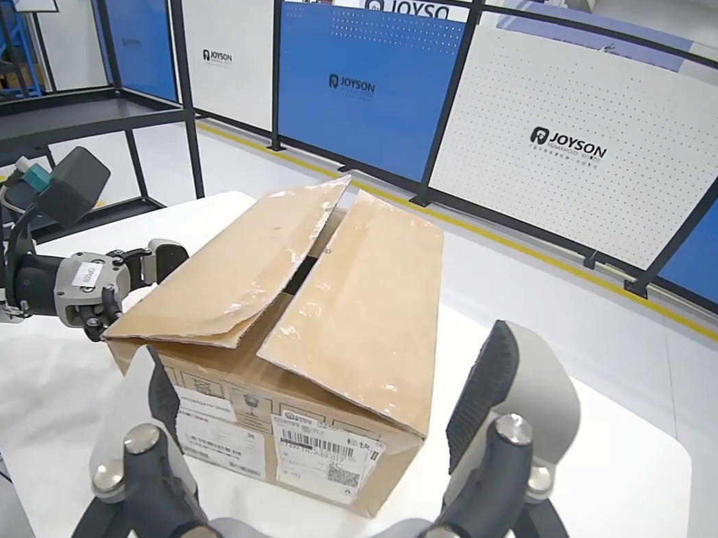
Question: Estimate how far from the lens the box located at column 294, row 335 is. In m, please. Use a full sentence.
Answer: The distance between the lens and the box located at column 294, row 335 is 0.230 m.

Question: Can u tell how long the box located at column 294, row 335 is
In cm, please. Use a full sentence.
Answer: Judging from the image, the box located at column 294, row 335 is about 34.7 cm long.

